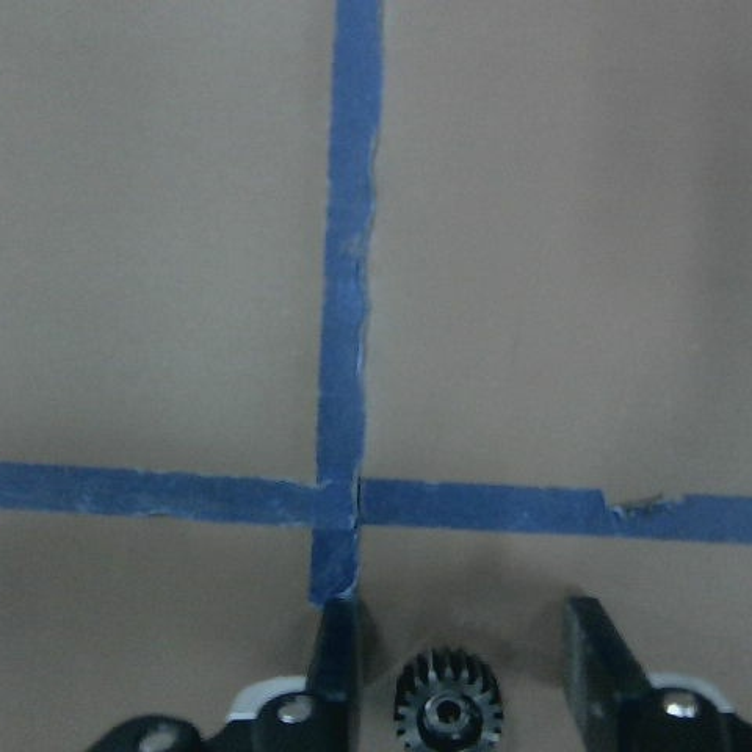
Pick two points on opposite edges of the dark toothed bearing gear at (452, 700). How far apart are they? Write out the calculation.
Physical span ≈ 2.1 cm
Edge pixels: (395, 700), (500, 700)
Span in pixels = 500 − 395 = 105 px
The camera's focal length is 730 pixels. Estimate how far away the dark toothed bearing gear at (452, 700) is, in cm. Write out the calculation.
Distance from the camera = focal length × physical span ÷ span in pixels = 730 × 2.1 ÷ 105 = 14.6 cm
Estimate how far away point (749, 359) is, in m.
0.148
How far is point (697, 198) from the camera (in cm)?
14.6
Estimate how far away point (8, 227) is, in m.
0.148
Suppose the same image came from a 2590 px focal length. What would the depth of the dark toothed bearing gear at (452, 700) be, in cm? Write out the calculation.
Distance from the camera = focal length × physical span ÷ span in pixels = 2590 × 2.1 ÷ 105 = 51.8 cm
